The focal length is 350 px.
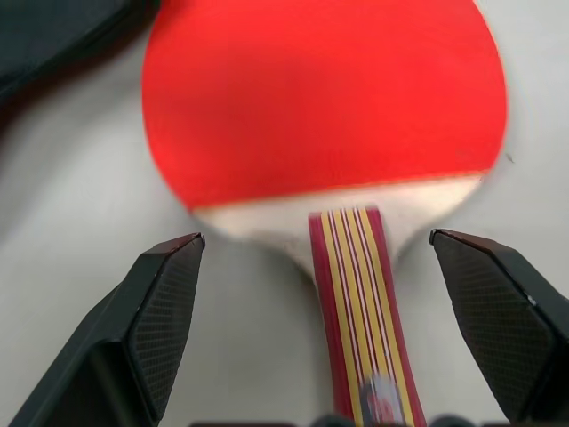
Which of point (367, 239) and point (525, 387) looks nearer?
point (525, 387)

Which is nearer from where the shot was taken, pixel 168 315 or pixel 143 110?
pixel 168 315

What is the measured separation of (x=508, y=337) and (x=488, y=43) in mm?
128

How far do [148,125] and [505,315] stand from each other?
0.122 meters

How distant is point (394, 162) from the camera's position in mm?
131

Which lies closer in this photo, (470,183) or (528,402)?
(528,402)

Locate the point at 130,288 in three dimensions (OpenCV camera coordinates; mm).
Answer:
(-29, 15, 68)

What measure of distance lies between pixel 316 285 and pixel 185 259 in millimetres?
48

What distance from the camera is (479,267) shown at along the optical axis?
8.0 centimetres

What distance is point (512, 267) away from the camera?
0.237ft

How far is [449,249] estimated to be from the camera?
3.81 inches

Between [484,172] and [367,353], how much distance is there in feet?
0.269

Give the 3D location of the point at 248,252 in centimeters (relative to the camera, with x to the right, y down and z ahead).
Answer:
(-1.1, 1.4, 12.7)

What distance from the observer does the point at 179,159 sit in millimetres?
126

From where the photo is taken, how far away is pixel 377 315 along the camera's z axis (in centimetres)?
10.6

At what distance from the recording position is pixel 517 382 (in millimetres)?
67

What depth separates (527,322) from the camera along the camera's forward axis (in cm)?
6.5

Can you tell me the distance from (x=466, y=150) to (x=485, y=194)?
0.79 inches

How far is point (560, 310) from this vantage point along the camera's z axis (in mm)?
62

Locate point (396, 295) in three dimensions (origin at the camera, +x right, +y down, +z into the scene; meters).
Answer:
(0.041, 0.029, 0.123)

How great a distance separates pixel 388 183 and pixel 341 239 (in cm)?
3.0
